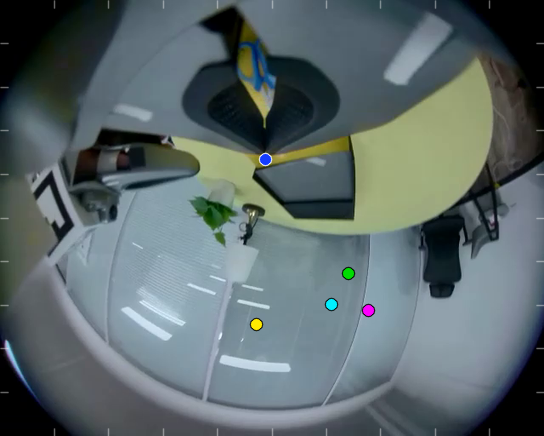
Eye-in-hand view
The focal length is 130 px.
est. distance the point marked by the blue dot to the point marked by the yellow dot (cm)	97.0
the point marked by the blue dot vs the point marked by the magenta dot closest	point marked by the blue dot
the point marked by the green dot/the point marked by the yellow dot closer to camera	point marked by the yellow dot
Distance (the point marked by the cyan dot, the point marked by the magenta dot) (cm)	41.0
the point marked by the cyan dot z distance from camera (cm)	80.9
